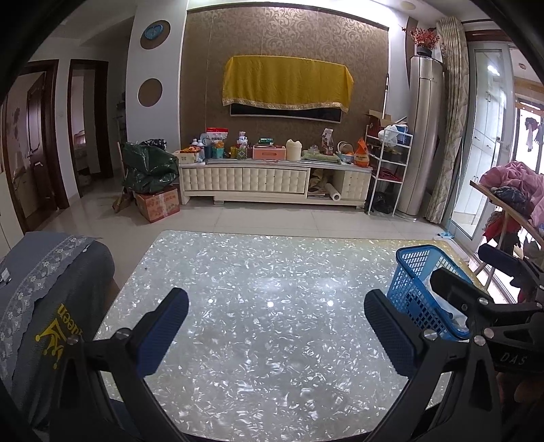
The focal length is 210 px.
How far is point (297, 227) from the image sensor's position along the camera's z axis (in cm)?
157.0

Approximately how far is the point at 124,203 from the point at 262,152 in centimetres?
147.5

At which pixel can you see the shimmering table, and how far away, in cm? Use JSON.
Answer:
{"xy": [265, 289], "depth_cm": 48.9}

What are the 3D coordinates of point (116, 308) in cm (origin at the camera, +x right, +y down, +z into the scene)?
(-38.4, 19.8, 37.0)

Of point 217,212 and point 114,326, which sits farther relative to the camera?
point 217,212

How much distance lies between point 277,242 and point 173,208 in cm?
133.7

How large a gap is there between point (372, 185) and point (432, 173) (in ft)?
2.627

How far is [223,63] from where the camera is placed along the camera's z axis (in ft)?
4.805

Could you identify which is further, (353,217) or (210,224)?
(353,217)

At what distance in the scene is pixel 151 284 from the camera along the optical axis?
45.9cm

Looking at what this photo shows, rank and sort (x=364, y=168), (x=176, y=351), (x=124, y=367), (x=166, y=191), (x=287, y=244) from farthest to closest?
(x=364, y=168) → (x=166, y=191) → (x=287, y=244) → (x=176, y=351) → (x=124, y=367)

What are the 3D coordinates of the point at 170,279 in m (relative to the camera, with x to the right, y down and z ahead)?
(-0.270, 0.135, 0.485)

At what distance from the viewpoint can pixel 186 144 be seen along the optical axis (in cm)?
188.2

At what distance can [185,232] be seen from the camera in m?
0.669

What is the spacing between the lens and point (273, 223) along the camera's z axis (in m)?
1.604

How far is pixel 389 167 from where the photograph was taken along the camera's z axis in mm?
1780

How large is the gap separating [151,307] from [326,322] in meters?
0.400

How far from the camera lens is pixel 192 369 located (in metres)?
0.294
